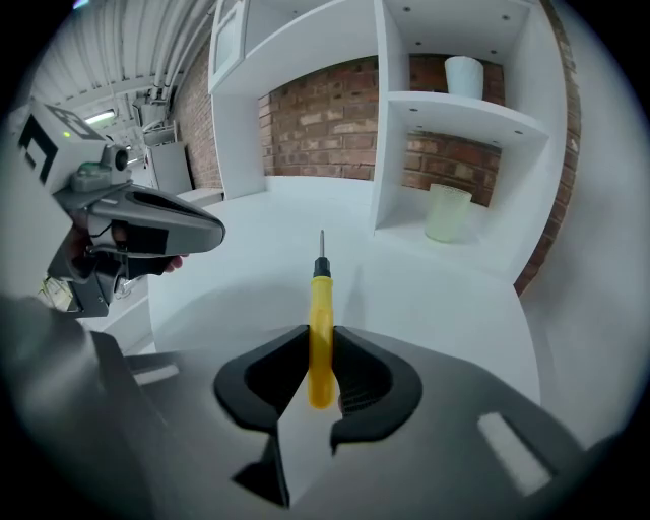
Question: What's the depth of the yellow screwdriver in this frame?
Answer: 4.6 inches

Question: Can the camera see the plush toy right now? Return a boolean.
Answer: false

